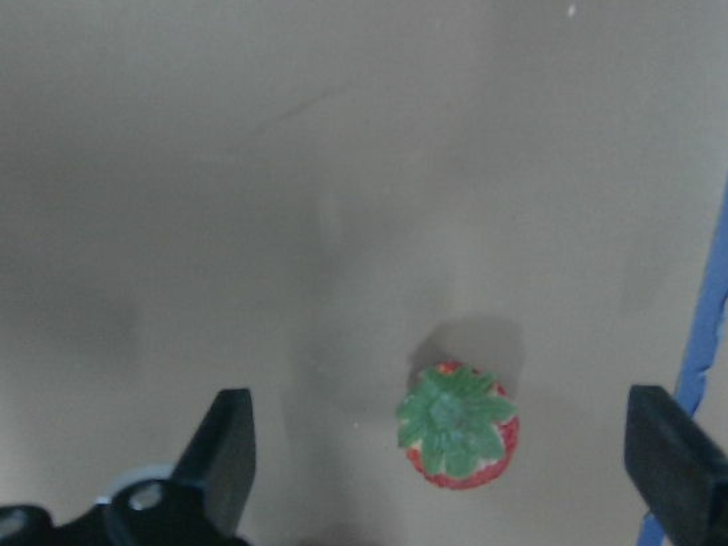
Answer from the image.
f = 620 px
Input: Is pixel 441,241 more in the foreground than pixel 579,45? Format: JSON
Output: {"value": false}
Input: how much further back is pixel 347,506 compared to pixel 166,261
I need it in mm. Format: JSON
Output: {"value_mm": 46}
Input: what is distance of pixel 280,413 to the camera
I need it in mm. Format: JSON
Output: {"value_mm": 175}
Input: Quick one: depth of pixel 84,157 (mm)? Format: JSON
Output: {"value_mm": 136}
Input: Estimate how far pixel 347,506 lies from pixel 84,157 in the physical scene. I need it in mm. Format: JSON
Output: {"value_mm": 127}
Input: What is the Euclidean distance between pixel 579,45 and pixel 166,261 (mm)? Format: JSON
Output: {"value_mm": 106}
